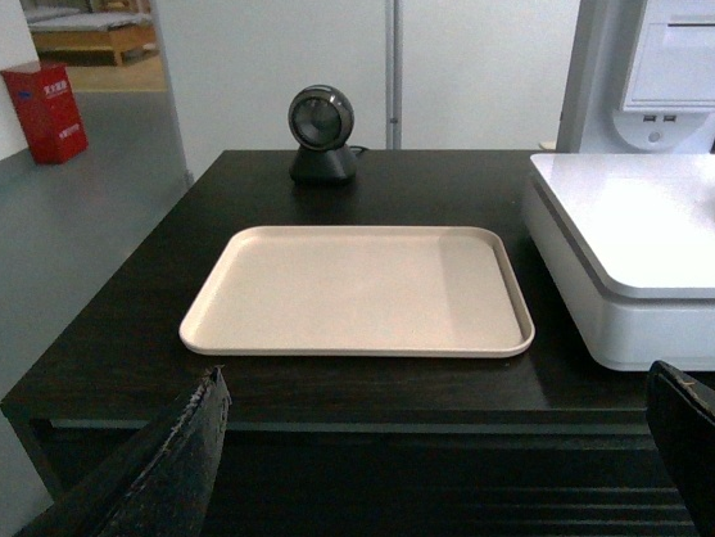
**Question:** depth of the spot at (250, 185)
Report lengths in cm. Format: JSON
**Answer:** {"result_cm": 76.0}

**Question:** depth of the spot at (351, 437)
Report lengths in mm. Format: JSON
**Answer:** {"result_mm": 383}

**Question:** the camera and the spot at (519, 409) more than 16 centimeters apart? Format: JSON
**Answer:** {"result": true}

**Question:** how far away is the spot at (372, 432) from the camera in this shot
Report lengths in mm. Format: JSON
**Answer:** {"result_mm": 382}

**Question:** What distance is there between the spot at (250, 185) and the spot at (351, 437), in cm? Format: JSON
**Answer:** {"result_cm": 47.4}

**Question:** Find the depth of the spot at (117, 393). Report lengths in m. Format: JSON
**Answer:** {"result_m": 0.407}

